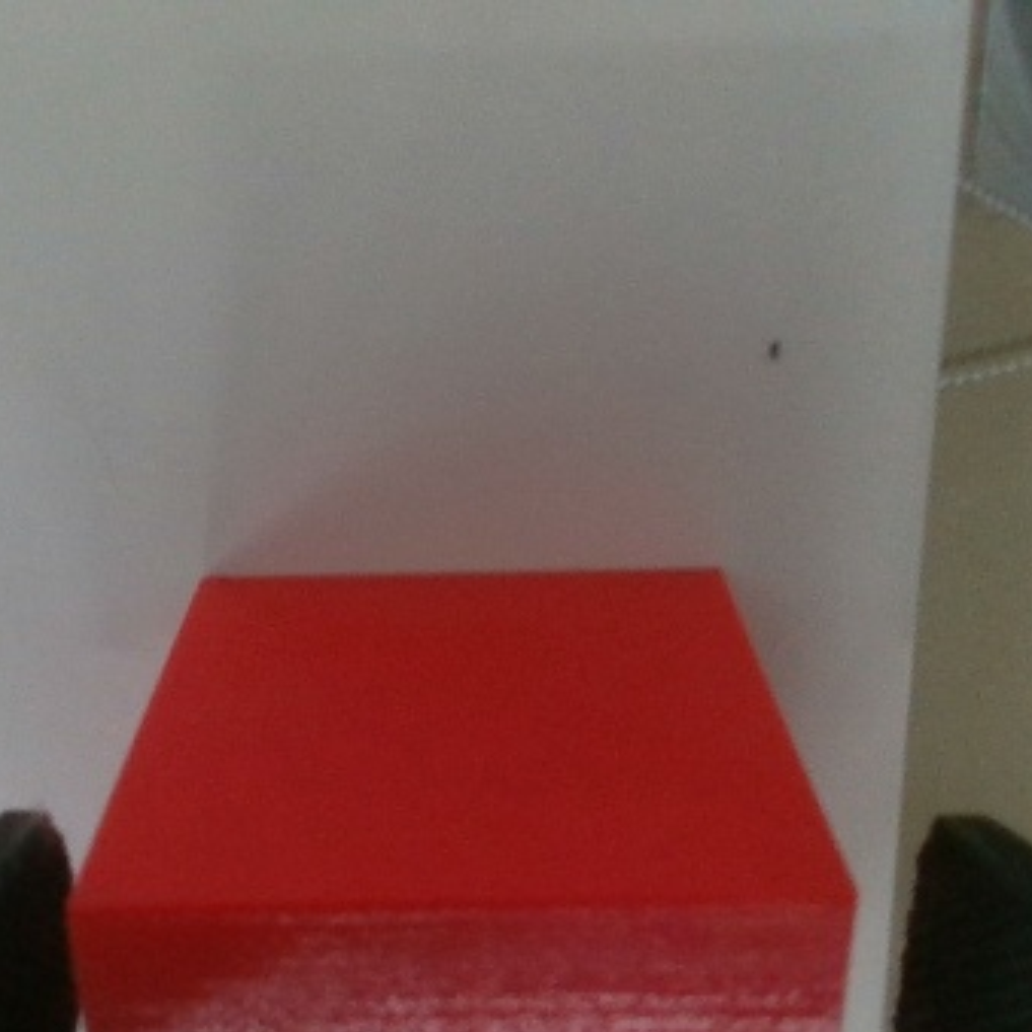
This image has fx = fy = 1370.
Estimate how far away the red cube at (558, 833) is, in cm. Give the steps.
Real span ≈ 4.9 cm
Edge pixels: (98, 835), (826, 832)
Span in the image = √((826 - 98)² + (835 - 832)²) = 728 px
Depth = focal length · real span / span in the image = 1370 · 4.9 / 728 = 9.2 cm
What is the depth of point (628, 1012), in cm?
8.9
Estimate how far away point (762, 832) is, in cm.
9.2
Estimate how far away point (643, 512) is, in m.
0.129
